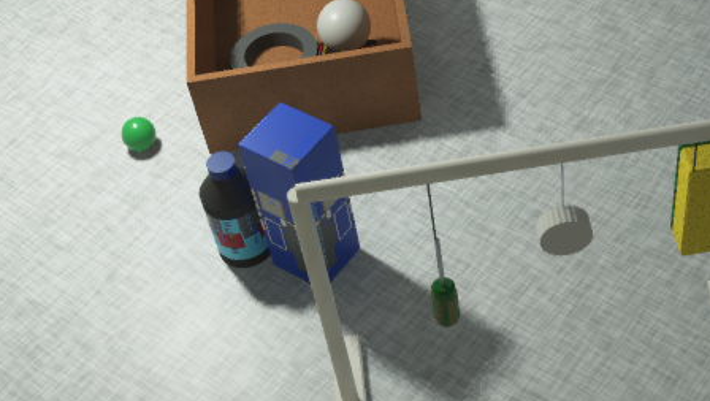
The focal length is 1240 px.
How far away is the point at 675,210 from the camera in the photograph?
1096 millimetres

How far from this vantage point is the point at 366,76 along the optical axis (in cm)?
143.7

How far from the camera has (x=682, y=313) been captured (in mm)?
1269

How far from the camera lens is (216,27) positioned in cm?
165.7

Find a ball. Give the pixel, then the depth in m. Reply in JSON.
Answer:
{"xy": [344, 26], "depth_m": 1.502}

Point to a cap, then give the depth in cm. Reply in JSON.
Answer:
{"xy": [564, 230], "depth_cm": 104.0}

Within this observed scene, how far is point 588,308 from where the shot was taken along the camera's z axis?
4.228 ft

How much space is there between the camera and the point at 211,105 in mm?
1449

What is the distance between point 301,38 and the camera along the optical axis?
158.4 cm

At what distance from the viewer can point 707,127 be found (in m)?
0.98
